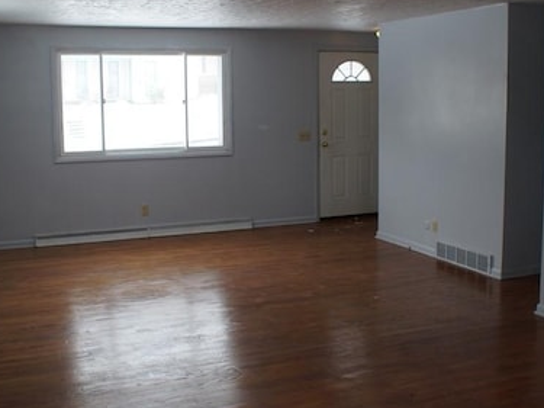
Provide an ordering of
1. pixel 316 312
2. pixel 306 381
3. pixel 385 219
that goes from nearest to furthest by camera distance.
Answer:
pixel 306 381
pixel 316 312
pixel 385 219

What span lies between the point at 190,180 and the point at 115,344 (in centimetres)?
367

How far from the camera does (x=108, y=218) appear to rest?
7.61 m

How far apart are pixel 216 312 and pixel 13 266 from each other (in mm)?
2487

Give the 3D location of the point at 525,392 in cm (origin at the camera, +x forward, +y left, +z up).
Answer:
(360, -133, -99)

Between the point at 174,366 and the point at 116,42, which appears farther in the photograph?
the point at 116,42

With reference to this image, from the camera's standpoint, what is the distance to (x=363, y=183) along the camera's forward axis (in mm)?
8678

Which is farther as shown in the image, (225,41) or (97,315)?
(225,41)

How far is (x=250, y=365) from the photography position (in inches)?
159

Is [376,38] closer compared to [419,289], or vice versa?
[419,289]

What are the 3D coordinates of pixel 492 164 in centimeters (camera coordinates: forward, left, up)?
(567, -184, 33)

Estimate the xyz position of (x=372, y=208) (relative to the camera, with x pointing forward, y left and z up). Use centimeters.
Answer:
(877, -128, -5)

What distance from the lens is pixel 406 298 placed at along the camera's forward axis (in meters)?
5.26

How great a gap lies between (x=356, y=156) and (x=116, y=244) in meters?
3.10

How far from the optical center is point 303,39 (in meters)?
8.10

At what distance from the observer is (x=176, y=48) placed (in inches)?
300

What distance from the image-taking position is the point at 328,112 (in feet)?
27.5

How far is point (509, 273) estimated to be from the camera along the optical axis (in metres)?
5.72

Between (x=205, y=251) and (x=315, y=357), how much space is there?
307 cm

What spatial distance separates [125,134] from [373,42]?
319 centimetres

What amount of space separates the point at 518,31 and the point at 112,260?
13.7ft

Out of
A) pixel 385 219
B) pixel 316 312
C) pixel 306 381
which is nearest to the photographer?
pixel 306 381

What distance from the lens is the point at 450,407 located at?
345 cm
